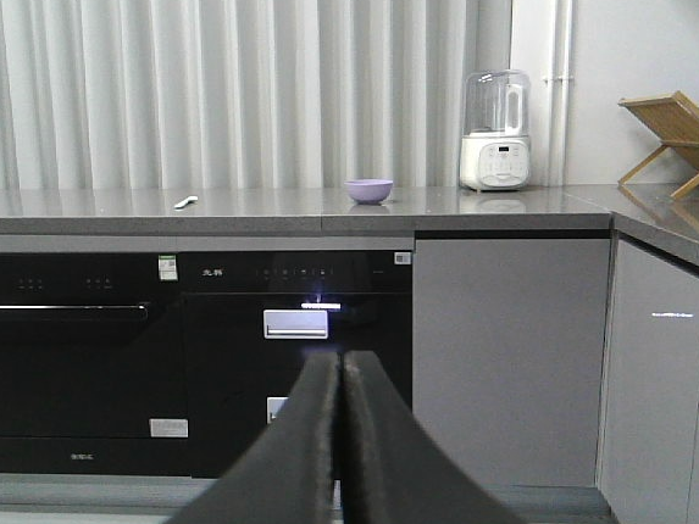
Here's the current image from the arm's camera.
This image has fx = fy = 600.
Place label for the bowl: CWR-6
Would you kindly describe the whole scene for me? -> This is a kitchen seen from a low viewpoint, with a grey counter running across black built-in appliance fronts and plain grey cabinet doors. On the counter are a small pale utensil, a purple bowl, a white blender with a clear jug and a slatted wooden rack. Pale vertical blinds hang behind it, and a dark, blurred shape rises from the bottom edge in the foreground.
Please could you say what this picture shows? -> The picture shows a kitchen counter with a bowl, a blender and a few other items on it, above black appliances and grey cabinets.
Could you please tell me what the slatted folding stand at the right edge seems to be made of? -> It seems to be made of wood.
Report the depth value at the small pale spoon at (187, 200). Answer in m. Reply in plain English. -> By my estimate, the small pale spoon at (187, 200) is 1.70 metres from the camera.
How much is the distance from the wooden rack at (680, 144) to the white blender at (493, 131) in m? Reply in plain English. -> The distance separating the wooden rack at (680, 144) and the white blender at (493, 131) is roughly 0.53 metres.
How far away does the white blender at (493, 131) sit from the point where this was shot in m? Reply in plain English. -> The white blender at (493, 131) appears at a camera distance of 1.86 metres.
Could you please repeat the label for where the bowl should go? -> It is CWR-6.
